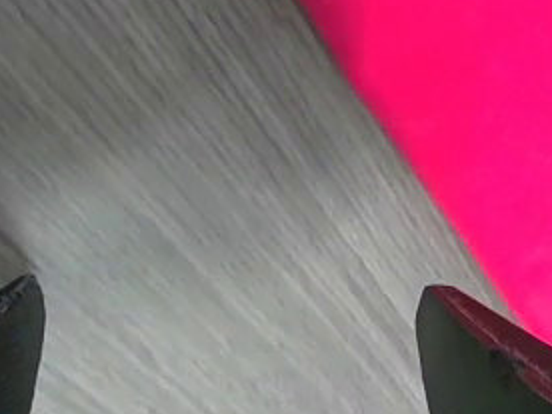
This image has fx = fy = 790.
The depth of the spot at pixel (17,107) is 13.3cm.
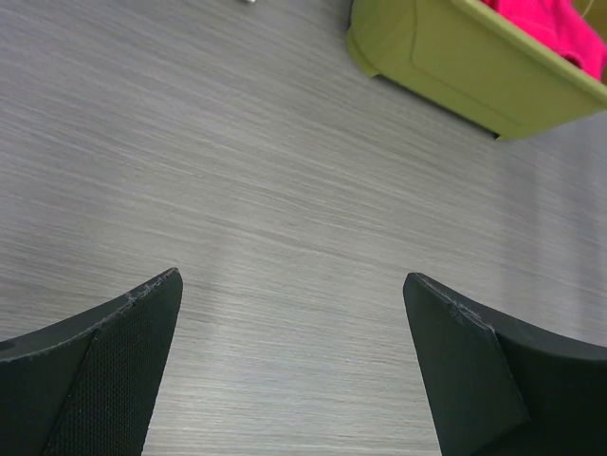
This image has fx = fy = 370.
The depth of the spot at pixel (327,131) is 45.0cm.
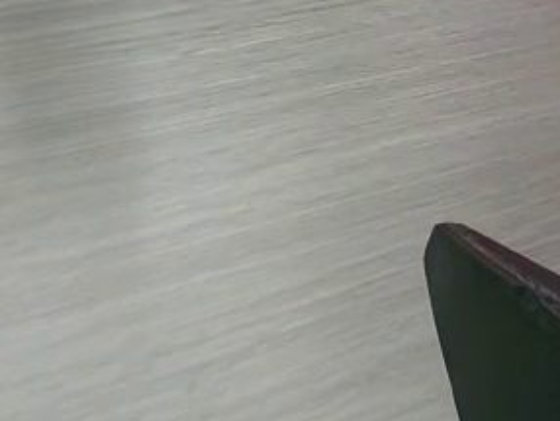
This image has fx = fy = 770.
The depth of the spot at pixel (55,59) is 26.7cm.
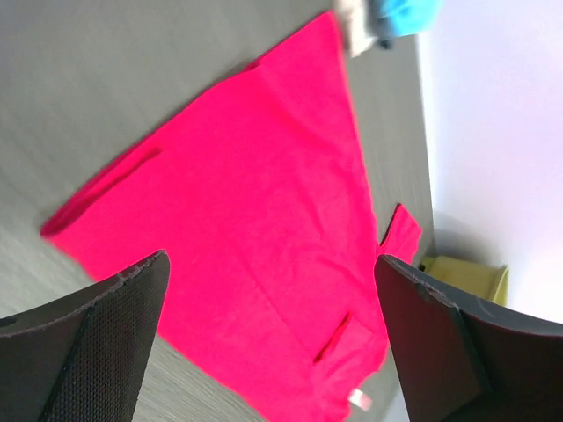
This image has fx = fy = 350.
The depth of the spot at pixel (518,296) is 86.4cm.
